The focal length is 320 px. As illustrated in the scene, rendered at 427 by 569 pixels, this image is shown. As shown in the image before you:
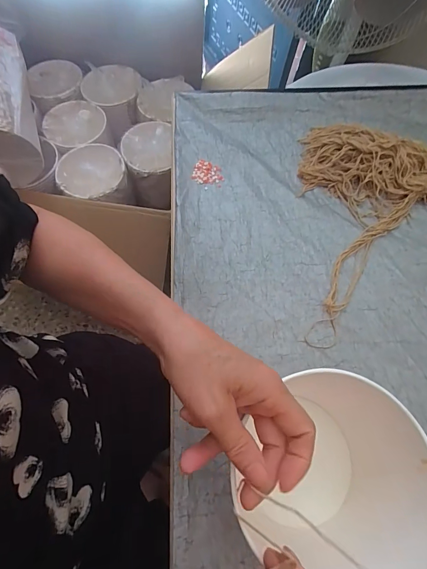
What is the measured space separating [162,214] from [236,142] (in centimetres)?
24.0

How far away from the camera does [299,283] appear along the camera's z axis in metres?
0.469

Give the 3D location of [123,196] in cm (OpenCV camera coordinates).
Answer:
(-21.6, -21.2, 75.3)

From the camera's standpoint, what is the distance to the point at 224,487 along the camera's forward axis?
37.7 centimetres

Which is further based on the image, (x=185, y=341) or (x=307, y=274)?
(x=307, y=274)

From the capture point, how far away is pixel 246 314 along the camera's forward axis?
0.449 metres

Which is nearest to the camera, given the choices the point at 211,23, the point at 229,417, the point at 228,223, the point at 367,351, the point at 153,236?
the point at 229,417

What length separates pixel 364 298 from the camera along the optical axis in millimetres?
466

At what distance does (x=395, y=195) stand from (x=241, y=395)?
1.449 feet

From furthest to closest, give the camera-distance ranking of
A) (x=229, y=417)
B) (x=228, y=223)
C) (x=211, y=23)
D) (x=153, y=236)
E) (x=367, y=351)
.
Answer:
1. (x=211, y=23)
2. (x=153, y=236)
3. (x=228, y=223)
4. (x=367, y=351)
5. (x=229, y=417)

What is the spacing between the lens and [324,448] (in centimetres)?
38.6

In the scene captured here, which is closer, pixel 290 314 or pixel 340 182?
pixel 290 314

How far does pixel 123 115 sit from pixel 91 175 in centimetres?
21.8

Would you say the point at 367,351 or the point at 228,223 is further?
the point at 228,223

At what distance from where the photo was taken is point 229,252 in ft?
1.577

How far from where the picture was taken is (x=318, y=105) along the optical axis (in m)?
0.586

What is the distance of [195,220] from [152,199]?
36.0 cm

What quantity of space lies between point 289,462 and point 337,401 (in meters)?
0.168

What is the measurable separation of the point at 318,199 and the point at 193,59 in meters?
0.906

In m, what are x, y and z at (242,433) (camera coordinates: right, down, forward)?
(0.020, 0.107, 0.244)

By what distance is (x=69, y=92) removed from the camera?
2.616 ft

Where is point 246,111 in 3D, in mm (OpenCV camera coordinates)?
(58, -312, 567)

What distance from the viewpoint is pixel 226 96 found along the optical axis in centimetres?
56.8
